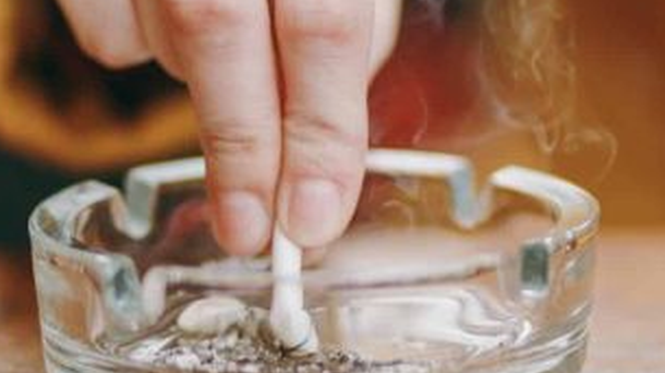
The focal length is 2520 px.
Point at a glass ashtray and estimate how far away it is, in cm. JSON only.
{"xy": [367, 302], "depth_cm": 49.3}
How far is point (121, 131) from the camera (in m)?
0.66
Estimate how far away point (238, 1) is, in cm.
48.5
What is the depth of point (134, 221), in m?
0.54
